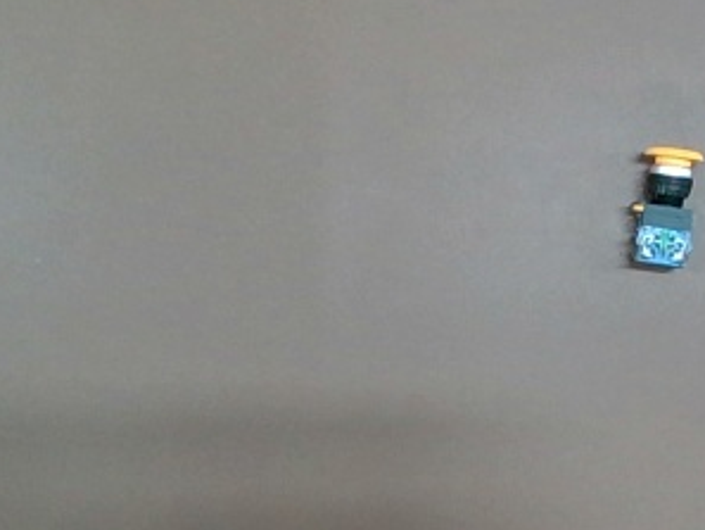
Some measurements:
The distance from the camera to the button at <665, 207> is 23 in.
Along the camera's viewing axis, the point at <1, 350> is 27 in out.
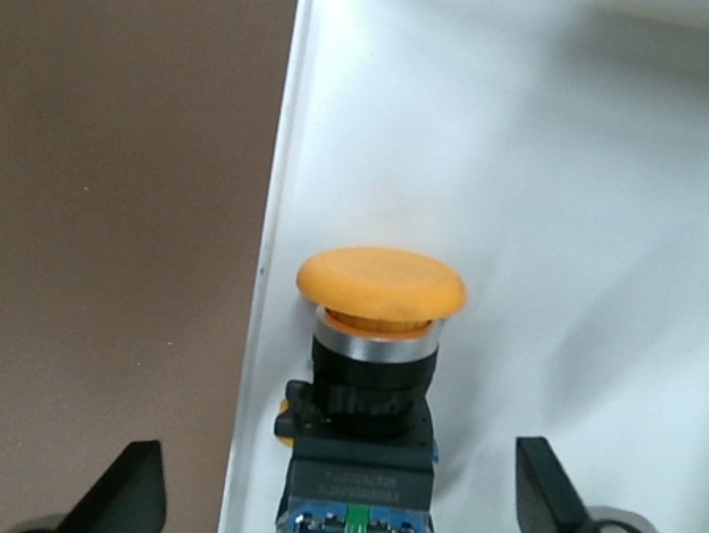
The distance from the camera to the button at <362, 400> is 6 in.
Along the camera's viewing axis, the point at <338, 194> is 6 in out.
